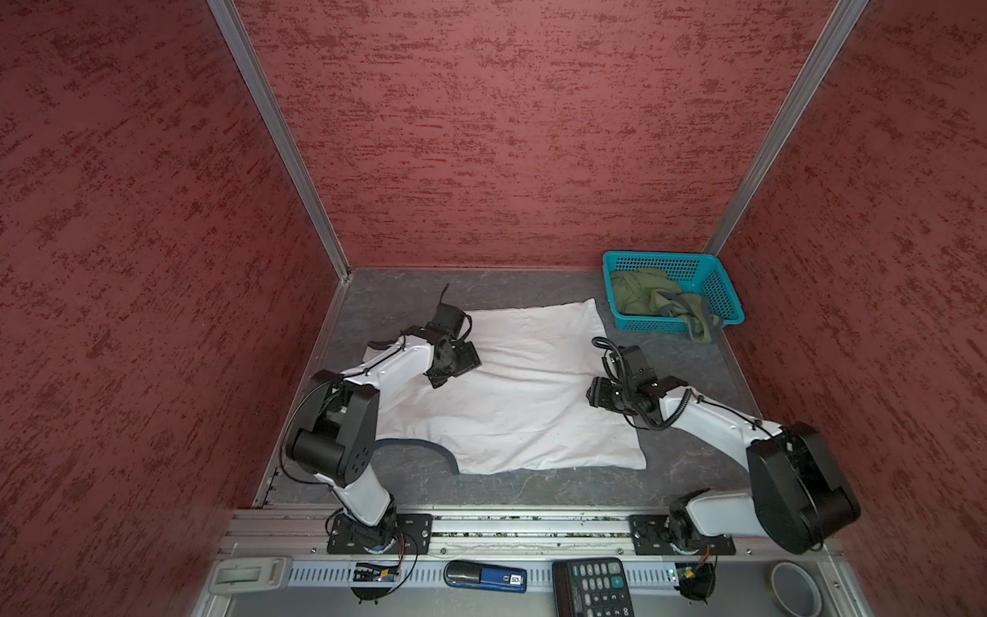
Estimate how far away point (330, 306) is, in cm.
120.2
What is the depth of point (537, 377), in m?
0.99
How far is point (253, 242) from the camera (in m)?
0.82
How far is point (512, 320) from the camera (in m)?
1.11
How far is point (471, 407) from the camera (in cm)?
92.5
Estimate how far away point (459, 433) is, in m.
0.89
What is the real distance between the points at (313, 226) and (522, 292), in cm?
65.4
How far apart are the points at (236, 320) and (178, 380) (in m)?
0.17
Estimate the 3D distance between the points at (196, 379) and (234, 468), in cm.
23.2
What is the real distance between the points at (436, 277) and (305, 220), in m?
0.41
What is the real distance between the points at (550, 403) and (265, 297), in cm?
73.0
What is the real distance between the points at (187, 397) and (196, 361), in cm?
6.4
